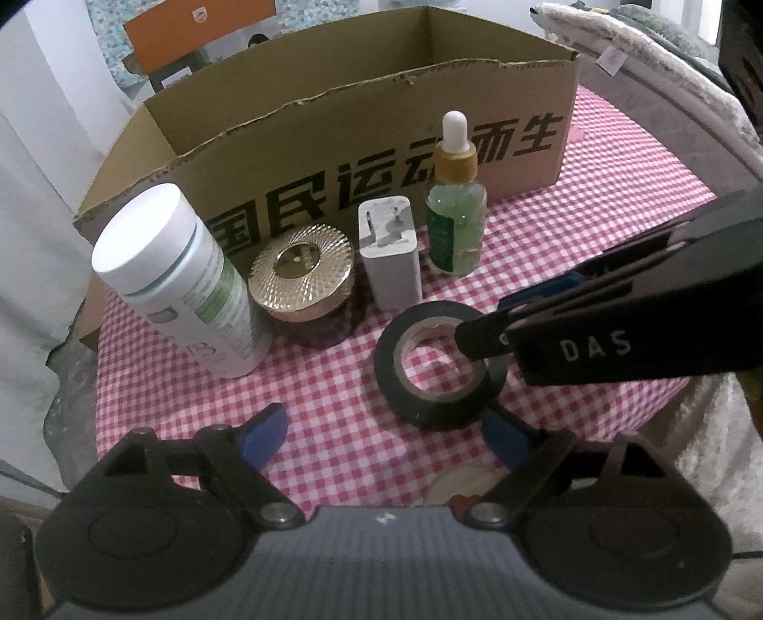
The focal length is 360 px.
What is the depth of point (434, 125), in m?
0.17
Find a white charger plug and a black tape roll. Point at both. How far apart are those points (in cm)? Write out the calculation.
White charger plug: pixel (389, 253), depth ≈ 16.6 cm
Black tape roll: pixel (439, 367), depth ≈ 18.3 cm
Difference across the image ≈ 6.2 cm
Depth difference = 18.3 - 16.6 = 1.7 cm
Straight-line distance = √(difference across the image² + depth difference²) = √(6.2² + 1.7²) = 6.4 cm
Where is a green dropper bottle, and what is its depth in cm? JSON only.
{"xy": [456, 210], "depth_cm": 16.7}
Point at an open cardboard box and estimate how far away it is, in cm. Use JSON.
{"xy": [382, 157], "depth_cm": 17.3}
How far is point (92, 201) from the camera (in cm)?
14.3
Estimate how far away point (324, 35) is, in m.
0.27
